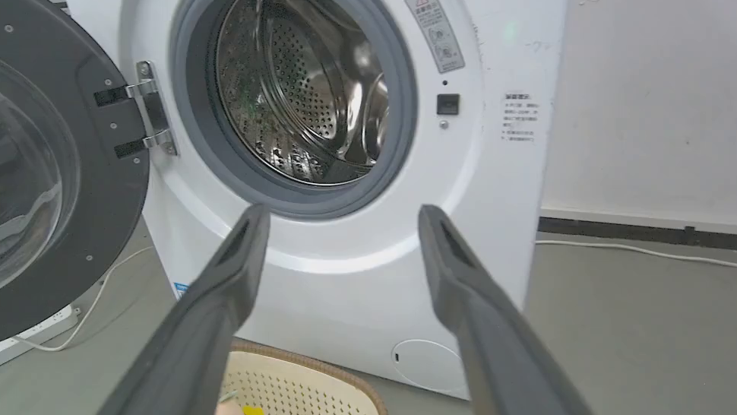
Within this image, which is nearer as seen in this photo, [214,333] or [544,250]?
[214,333]

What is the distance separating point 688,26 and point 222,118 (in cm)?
85.8

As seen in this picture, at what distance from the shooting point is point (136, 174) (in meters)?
0.504

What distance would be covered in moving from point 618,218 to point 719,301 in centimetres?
24.3

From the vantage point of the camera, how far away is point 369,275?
52.2 cm

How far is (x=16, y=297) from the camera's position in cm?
44.6

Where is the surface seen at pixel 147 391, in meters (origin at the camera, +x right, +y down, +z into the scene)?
(-0.037, 0.031, 0.059)

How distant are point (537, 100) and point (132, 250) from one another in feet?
3.776

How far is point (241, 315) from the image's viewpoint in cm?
8.8

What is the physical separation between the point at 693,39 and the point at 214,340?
38.09 inches

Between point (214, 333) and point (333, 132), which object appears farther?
point (333, 132)

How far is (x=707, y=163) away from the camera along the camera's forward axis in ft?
2.677

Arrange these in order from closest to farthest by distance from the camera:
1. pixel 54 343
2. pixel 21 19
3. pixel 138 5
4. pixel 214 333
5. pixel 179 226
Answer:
1. pixel 214 333
2. pixel 21 19
3. pixel 138 5
4. pixel 179 226
5. pixel 54 343

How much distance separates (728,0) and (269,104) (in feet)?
2.830

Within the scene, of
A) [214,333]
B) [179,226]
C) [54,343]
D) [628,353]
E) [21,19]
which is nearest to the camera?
[214,333]

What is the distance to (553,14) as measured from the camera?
12.36 inches

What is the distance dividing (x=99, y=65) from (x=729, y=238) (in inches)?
49.08

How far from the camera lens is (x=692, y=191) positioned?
852 mm

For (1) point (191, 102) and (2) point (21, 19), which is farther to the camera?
(1) point (191, 102)

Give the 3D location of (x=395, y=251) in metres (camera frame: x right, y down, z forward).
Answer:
(0.035, 0.058, 0.498)

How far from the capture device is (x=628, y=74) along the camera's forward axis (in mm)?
776

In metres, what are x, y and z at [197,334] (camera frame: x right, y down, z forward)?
(-0.033, 0.025, 0.071)

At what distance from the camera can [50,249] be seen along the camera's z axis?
453mm
